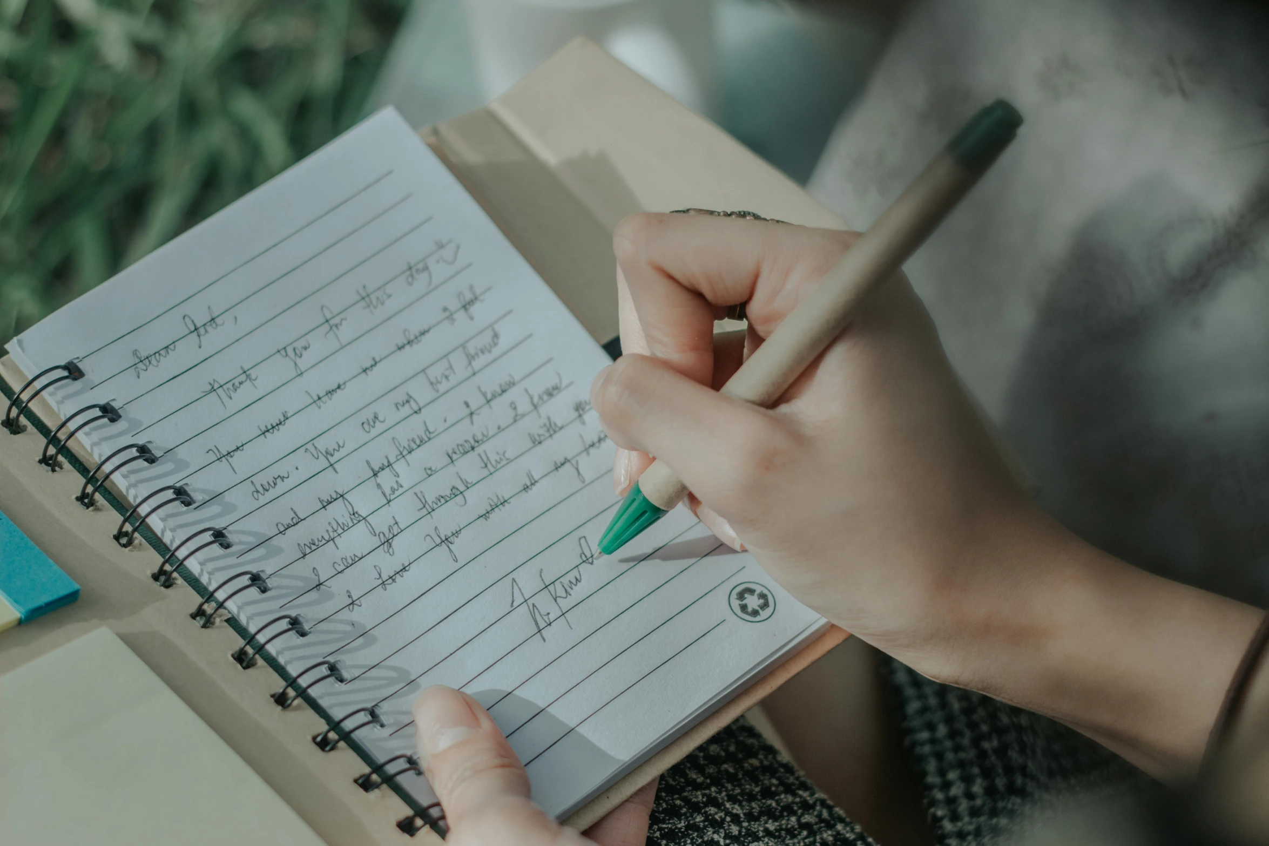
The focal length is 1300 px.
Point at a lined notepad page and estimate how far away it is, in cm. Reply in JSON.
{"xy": [409, 466], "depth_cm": 28.2}
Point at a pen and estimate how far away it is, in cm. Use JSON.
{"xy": [835, 298], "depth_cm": 23.6}
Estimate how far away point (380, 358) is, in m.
0.292
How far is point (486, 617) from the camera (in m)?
0.270
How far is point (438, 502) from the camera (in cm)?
27.9
